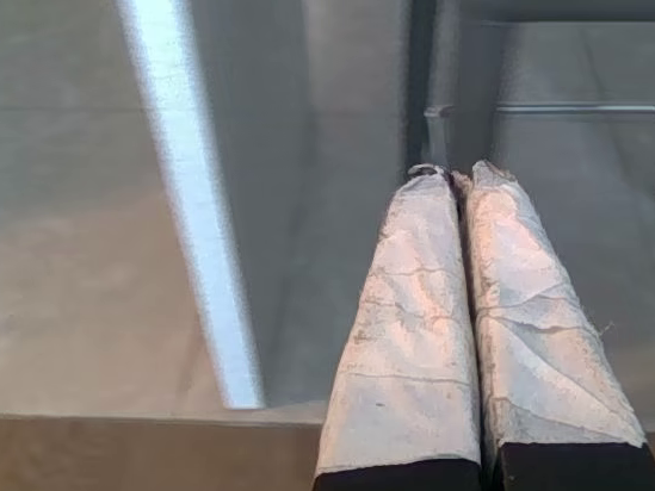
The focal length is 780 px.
Compare the depth of the spot at pixel x=59, y=284 and the spot at pixel x=345, y=159. Which is farther?
The spot at pixel x=345, y=159

For this image, determine the depth of the spot at pixel x=103, y=135. Spell it out.
One hundred thirty-three centimetres

From this vantage point, how far off is the spot at pixel x=353, y=29? Spell it out.
One hundred fifty-five centimetres

